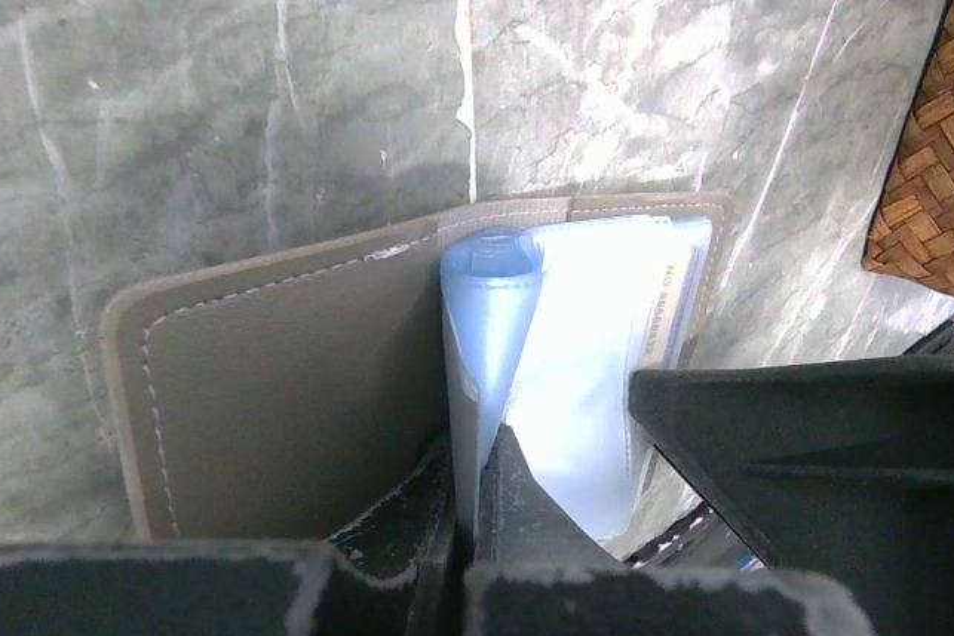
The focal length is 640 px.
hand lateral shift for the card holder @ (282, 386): 3.5 centimeters to the left
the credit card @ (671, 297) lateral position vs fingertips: 5.1 centimeters to the right
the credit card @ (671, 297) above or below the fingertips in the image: above
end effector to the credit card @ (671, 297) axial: 4.7 centimeters
